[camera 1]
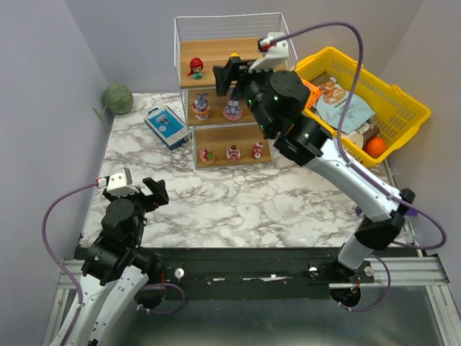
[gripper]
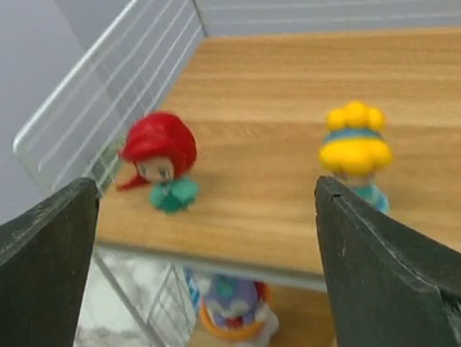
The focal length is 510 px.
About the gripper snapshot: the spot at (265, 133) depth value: 29.1cm
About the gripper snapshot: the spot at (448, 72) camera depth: 28.7cm
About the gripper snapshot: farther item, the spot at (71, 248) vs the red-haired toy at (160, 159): the red-haired toy at (160, 159)
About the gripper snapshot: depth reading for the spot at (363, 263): 10.0cm
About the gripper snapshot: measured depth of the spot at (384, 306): 8.8cm
